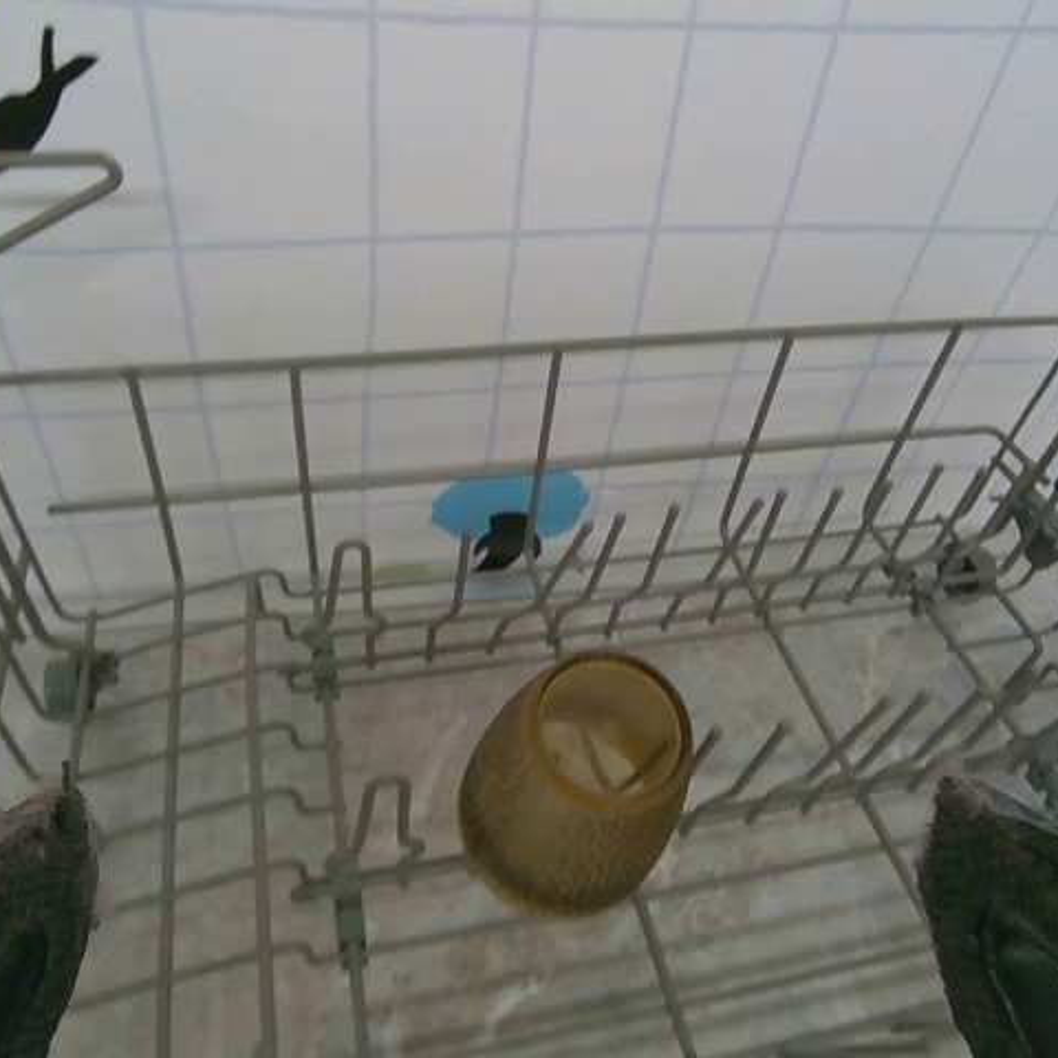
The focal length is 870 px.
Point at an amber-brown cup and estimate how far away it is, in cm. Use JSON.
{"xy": [574, 787], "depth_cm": 24.4}
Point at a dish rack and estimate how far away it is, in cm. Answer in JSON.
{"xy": [878, 607], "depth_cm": 47.8}
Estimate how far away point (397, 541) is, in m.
0.495
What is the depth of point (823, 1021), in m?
0.334
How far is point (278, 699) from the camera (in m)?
0.419
